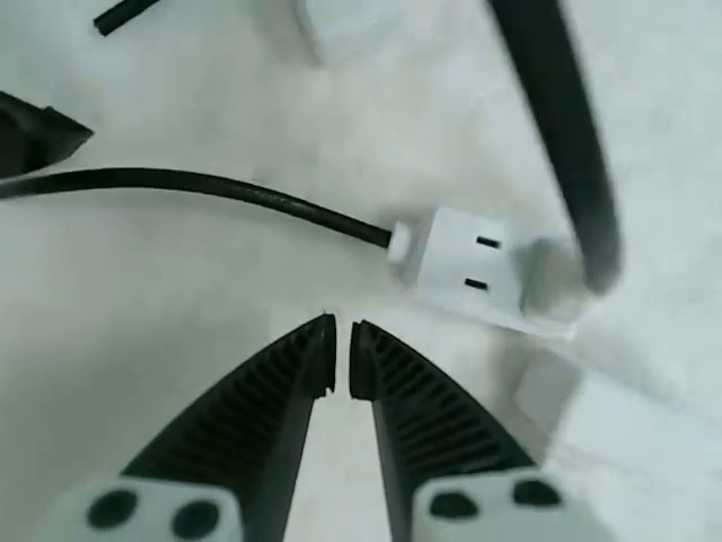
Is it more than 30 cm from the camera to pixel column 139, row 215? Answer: no
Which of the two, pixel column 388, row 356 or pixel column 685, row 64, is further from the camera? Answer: pixel column 685, row 64
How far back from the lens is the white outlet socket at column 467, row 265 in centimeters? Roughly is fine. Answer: ~15 cm
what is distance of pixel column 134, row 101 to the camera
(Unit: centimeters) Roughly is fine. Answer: ~16 cm
